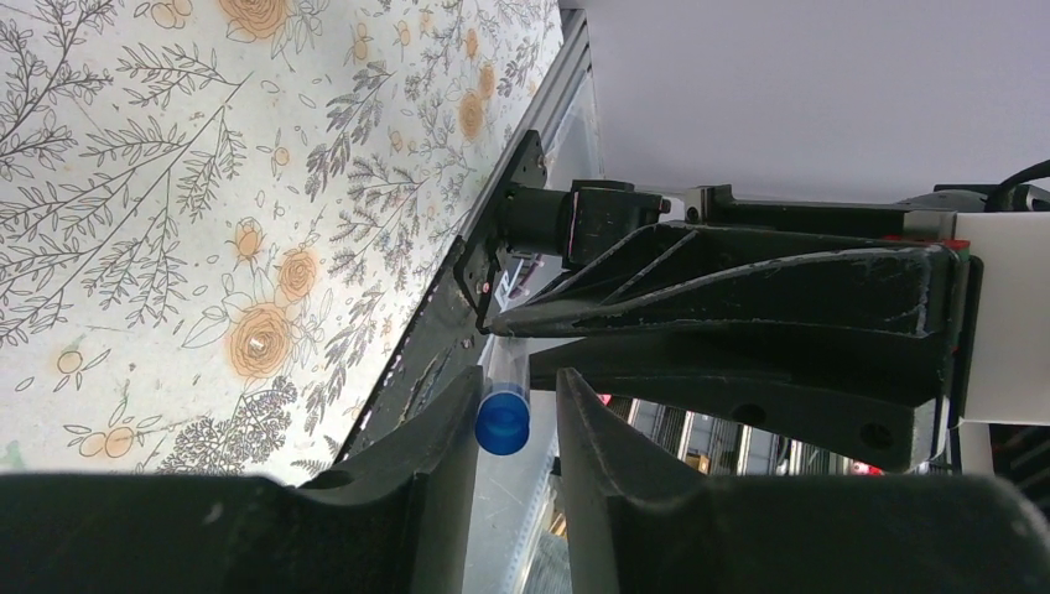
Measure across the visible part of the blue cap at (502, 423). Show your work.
Actual span ≈ 1.5 cm
Endpoints: (502, 391), (502, 454)
Span in the image = 454 - 391 = 63 px
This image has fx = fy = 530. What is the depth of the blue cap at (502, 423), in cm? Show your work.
Distance = focal length * actual span / span in the image = 530 * 1.5 / 63 = 12.6 cm
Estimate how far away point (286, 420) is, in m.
0.308
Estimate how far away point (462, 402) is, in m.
0.109
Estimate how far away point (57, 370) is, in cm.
19.6
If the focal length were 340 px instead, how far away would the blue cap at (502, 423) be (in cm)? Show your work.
Distance = focal length * actual span / span in the image = 340 * 1.5 / 63 = 8.1 cm
